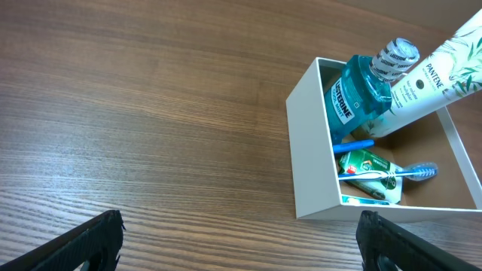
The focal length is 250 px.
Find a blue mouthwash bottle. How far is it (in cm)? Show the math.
Position in the image: (358, 95)
Edges: (342, 72), (390, 106)
Size in pixels = √((390 - 342)² + (106 - 72)²) = 59 px
Actual size ≈ 6.7 cm
Depth = focal length × actual size / size in pixels = 250 × 6.7 / 59 = 28.4 cm
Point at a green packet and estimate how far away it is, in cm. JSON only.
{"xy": [360, 161], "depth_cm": 34.3}
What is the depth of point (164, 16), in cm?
42.3
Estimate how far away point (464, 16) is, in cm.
58.2
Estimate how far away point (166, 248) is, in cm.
27.0
